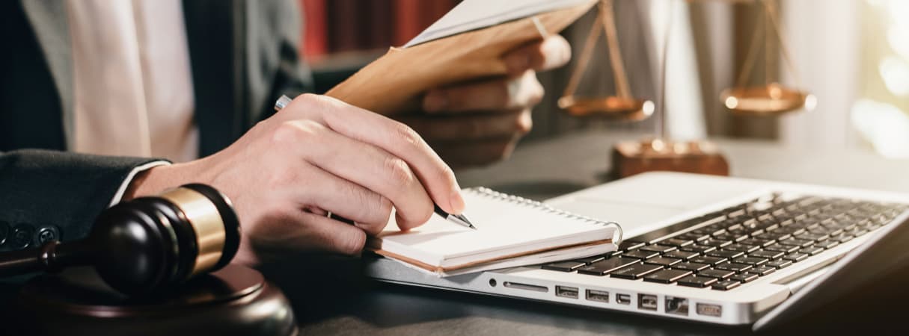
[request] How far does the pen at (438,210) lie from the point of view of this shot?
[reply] 817 mm
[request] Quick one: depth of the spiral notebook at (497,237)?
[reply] 783 mm
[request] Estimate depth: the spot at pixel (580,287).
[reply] 740 mm
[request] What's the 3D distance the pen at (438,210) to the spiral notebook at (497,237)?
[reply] 50 mm
